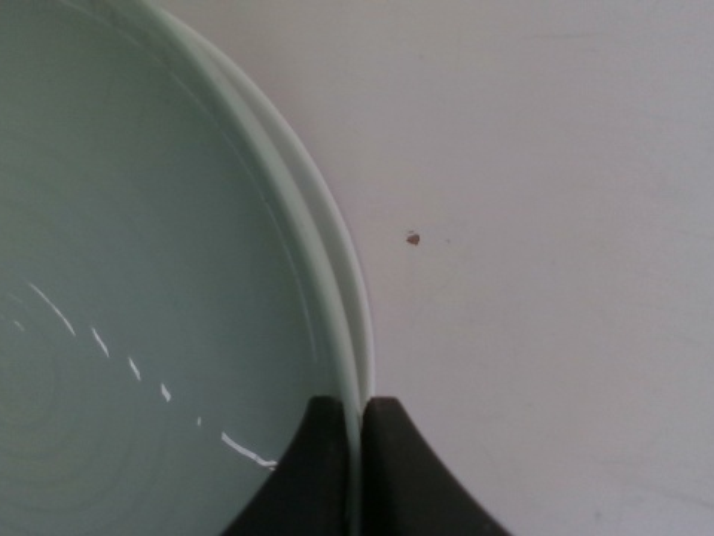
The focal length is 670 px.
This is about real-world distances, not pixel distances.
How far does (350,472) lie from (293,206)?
81 millimetres

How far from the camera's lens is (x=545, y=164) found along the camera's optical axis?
0.546 ft

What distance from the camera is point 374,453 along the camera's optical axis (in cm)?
9.6

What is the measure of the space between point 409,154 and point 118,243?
7.4cm

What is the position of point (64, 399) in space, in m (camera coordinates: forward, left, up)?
(0.160, 0.071, -0.032)

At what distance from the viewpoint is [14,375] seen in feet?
0.527

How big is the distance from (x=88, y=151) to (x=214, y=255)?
3.6cm

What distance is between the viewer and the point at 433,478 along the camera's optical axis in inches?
3.48

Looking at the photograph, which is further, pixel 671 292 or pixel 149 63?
pixel 671 292

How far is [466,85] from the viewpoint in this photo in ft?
0.539

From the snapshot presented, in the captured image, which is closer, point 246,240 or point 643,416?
point 246,240

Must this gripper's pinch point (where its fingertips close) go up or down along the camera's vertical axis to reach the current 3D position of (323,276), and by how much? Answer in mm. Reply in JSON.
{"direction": "up", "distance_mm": 29}

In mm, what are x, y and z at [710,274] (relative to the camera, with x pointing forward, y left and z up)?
(169, -85, -2)

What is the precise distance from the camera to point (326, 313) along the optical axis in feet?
0.575

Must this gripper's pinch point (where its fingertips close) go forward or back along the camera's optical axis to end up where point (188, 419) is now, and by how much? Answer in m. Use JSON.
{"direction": "forward", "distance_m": 0.038}

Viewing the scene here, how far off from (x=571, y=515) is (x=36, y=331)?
149 millimetres

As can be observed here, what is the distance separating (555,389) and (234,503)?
8.7cm

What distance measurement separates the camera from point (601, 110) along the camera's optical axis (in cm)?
16.2

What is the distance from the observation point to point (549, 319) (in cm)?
17.5

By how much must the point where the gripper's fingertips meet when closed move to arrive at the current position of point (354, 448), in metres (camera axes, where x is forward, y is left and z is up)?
(-0.006, 0.000, 0.001)

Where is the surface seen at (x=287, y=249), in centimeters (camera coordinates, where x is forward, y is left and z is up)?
(15.2, 1.6, 0.4)

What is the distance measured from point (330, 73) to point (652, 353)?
10.7 cm

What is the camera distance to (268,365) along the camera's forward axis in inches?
6.00

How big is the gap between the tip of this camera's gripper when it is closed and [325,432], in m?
0.020
